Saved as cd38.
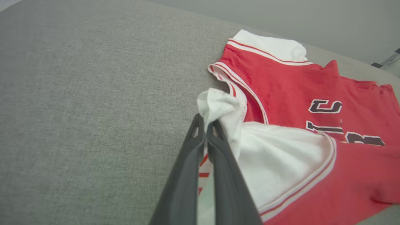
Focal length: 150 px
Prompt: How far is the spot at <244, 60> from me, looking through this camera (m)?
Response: 0.226

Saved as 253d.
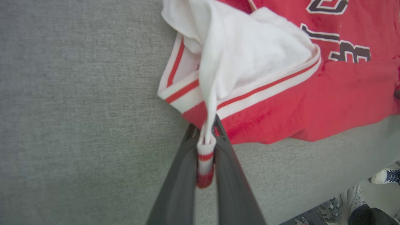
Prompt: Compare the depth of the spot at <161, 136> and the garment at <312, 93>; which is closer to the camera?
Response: spot at <161, 136>

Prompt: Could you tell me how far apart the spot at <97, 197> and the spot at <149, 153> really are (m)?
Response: 0.044

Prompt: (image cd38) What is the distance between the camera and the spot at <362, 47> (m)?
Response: 0.592

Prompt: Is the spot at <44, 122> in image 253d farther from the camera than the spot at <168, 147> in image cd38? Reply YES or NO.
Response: NO

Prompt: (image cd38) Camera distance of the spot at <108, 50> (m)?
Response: 0.194

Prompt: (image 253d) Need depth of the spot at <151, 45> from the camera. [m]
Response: 0.109

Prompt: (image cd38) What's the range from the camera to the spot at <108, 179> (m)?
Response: 0.122

